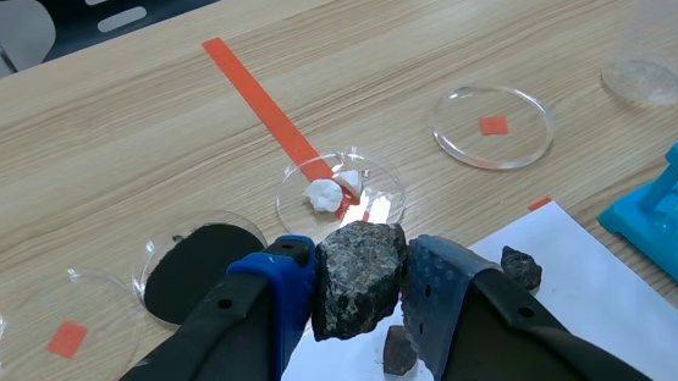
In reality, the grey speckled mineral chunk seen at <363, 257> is twenty-four millimetres wide.
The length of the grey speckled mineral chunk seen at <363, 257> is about thirty-four millimetres.
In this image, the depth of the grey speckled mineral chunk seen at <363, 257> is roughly one hundred thirty-nine millimetres.
